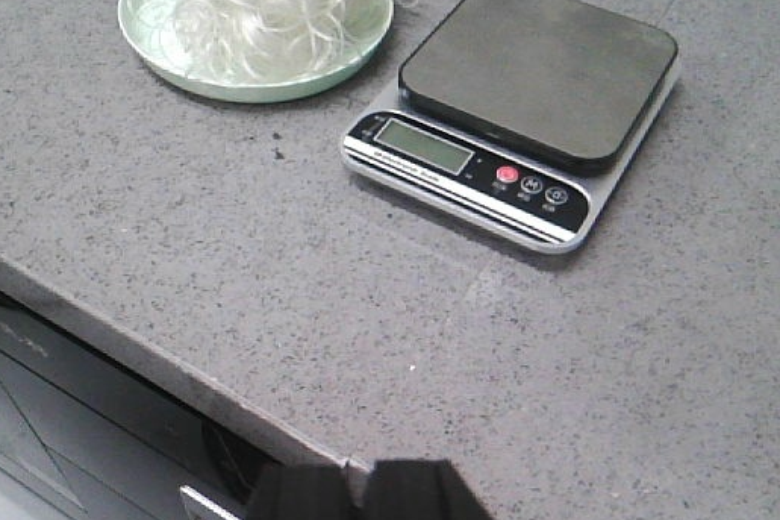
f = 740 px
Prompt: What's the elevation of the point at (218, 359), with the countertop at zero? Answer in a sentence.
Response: The point at (218, 359) is 0.0 inches above the countertop.

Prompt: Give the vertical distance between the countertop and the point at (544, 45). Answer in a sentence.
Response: Relative to the countertop, the height of the point at (544, 45) is 1.4 inches.

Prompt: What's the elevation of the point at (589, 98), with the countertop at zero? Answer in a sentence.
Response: Relative to the countertop, the height of the point at (589, 98) is 1.4 inches.

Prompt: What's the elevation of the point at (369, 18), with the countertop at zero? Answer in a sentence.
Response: Measured up from the countertop, the point at (369, 18) is at 1.0 inches.

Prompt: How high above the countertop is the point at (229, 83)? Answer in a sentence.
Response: Measured up from the countertop, the point at (229, 83) is at 0.8 inches.

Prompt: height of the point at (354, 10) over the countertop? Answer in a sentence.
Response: The point at (354, 10) is 1.4 inches above the countertop.

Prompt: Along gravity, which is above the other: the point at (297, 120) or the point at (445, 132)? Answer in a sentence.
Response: Of the point at (297, 120) and the point at (445, 132), the point at (445, 132) is higher.

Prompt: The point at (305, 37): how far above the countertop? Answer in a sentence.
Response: Relative to the countertop, the height of the point at (305, 37) is 1.6 inches.

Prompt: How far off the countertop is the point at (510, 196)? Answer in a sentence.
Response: The point at (510, 196) is 0.9 inches above the countertop.

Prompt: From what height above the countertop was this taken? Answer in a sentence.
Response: The lens's height over the countertop is 12.2 inches.

